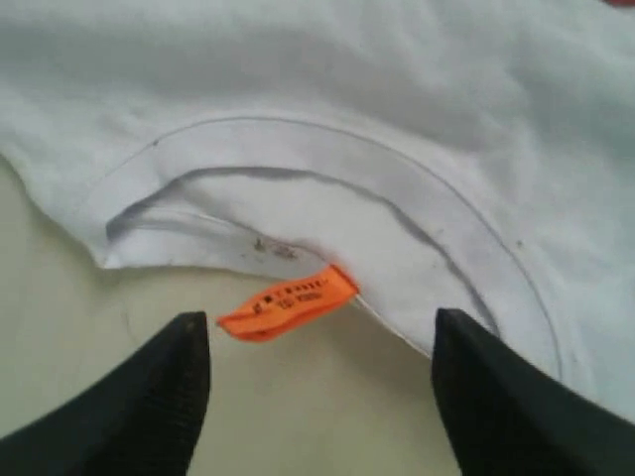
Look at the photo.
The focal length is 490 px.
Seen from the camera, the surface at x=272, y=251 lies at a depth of 20.2cm.
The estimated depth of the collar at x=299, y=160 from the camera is 19.1cm.
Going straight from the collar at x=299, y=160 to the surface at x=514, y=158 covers 7.9cm.
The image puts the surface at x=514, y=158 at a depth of 17.4cm.
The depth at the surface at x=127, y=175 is 21.0cm.
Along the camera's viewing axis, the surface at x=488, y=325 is 18.6cm out.
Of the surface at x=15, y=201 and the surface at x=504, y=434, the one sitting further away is the surface at x=15, y=201.
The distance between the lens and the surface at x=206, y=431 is 23.7cm.
